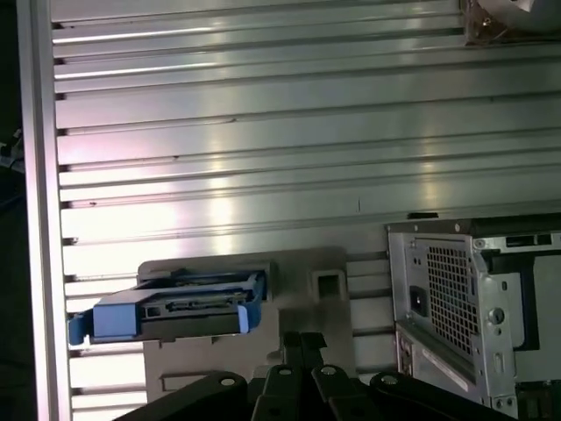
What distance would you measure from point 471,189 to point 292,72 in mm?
233

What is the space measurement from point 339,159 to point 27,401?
4.619 ft

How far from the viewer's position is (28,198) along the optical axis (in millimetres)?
374

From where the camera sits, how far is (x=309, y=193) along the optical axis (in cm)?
37.5

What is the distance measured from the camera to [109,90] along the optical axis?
38.1cm

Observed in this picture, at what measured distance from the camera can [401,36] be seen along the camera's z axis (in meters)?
0.381

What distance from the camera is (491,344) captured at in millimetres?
197

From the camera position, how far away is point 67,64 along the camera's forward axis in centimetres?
38.3

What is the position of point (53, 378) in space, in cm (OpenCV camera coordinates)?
(-24.1, 17.6, 36.8)

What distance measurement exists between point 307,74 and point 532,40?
25.1 cm

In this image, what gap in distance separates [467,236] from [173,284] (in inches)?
9.54

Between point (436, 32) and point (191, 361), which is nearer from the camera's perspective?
point (191, 361)

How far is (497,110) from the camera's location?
0.378m

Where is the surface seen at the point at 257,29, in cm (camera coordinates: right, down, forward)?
(-2.3, -20.5, 38.2)

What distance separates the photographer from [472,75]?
0.379m

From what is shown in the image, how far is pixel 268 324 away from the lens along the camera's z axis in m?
0.361

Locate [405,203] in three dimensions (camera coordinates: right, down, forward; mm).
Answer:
(137, -11, 374)

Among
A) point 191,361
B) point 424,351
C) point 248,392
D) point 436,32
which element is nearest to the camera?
point 248,392

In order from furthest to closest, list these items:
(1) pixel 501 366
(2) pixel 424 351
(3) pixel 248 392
(2) pixel 424 351 → (1) pixel 501 366 → (3) pixel 248 392

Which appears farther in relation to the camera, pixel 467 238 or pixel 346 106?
pixel 346 106

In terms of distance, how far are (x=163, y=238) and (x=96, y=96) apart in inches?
6.82

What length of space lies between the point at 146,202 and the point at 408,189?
0.930ft

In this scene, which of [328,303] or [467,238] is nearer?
[467,238]
